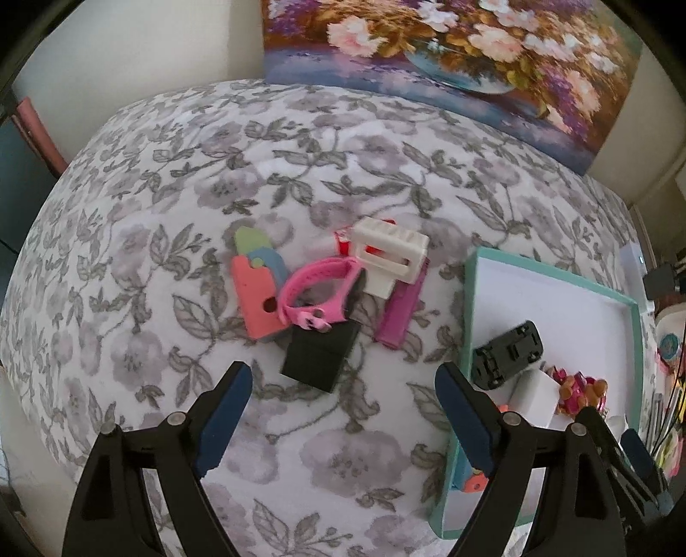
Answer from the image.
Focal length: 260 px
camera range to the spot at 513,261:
8 inches
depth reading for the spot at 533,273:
8 inches
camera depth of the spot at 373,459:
6 inches
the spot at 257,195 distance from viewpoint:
10 inches
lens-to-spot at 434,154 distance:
11 inches
